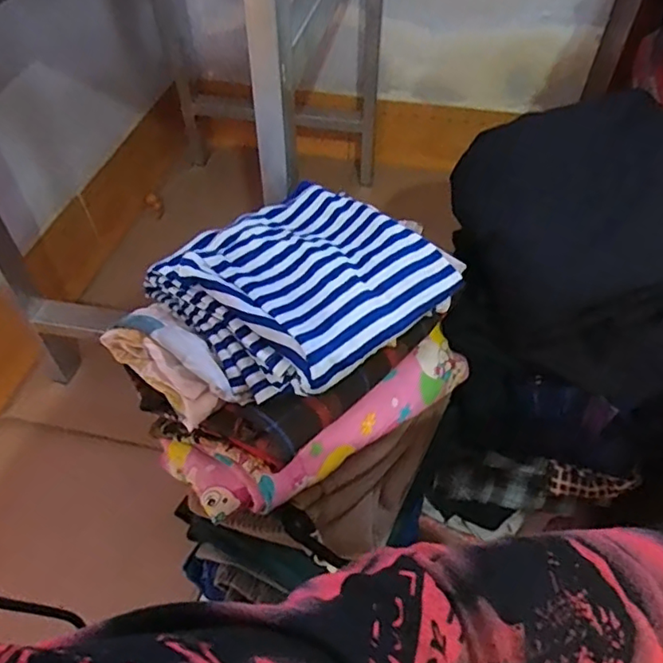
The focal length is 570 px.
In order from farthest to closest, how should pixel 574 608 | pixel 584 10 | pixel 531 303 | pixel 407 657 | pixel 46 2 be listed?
pixel 584 10 → pixel 46 2 → pixel 531 303 → pixel 574 608 → pixel 407 657

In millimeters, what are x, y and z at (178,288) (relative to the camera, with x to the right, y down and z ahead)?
(-137, -38, 513)

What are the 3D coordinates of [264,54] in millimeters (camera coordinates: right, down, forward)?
(-60, -252, 520)

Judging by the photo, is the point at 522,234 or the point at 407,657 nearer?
the point at 407,657

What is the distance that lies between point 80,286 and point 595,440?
1021mm

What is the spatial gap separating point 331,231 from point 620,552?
1.282 ft

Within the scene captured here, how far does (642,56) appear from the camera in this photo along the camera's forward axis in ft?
3.123

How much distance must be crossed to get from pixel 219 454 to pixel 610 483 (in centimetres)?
48.3

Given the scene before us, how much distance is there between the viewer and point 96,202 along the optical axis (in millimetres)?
1246

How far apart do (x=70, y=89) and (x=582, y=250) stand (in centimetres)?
101.3

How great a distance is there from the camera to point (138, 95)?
1.306m

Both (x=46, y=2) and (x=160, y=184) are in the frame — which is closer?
(x=46, y=2)

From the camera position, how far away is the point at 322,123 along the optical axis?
57.42 inches

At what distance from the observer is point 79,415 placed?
3.665 feet

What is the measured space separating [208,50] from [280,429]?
124.6 centimetres

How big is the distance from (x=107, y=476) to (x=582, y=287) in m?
0.929

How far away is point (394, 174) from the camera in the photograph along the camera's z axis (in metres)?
1.448

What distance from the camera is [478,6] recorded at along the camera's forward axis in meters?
1.188

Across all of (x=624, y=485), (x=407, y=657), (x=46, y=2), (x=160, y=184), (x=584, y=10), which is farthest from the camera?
(x=160, y=184)

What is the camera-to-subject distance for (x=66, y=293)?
1.169 metres

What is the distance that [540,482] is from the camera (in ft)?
2.458

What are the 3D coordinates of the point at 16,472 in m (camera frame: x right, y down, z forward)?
(-0.566, 0.254, 1.030)

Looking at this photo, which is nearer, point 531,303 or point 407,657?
point 407,657
